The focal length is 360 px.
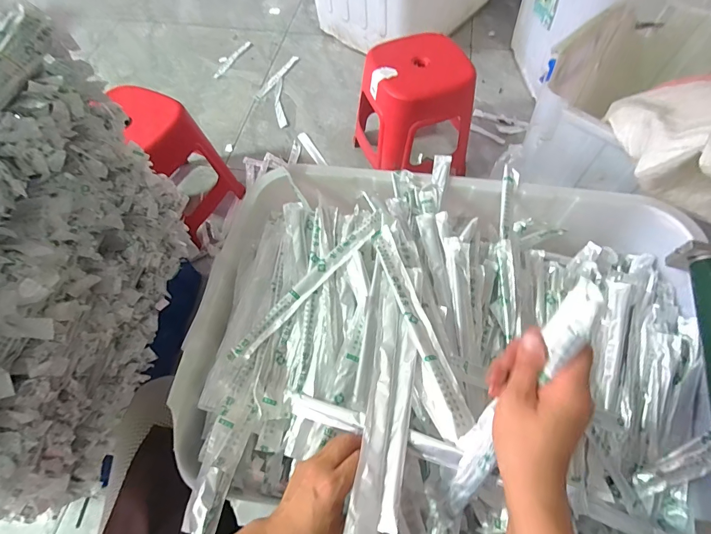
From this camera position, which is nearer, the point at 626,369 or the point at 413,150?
the point at 626,369

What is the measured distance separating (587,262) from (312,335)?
0.452 metres

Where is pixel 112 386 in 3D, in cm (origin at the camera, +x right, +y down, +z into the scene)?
(-41.0, 20.2, 60.4)

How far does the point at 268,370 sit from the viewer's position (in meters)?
0.439

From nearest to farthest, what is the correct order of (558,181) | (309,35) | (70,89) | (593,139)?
(70,89)
(593,139)
(558,181)
(309,35)

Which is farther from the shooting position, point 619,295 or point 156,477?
point 619,295

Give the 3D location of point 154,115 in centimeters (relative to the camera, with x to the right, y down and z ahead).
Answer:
(-47.3, -35.6, 83.9)

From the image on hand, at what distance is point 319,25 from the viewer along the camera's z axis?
4.865 feet

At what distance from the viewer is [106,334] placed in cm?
59.0

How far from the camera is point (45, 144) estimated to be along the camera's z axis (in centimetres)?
44.7

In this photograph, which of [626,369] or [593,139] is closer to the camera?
[626,369]

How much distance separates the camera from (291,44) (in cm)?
145.7

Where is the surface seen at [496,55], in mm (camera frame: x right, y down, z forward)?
(549, -823, 1390)

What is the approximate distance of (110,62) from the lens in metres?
1.387

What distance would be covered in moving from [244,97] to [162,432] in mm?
1228

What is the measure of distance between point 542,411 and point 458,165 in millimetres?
941

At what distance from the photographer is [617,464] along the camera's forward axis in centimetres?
47.3

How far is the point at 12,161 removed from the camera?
1.392 ft

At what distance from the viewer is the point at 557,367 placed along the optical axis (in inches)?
9.85

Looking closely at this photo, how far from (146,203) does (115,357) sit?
277 mm

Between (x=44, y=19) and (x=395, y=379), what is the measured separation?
0.653 m

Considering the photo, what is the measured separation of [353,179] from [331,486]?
0.449 m

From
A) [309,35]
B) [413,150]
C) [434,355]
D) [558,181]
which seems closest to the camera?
[434,355]
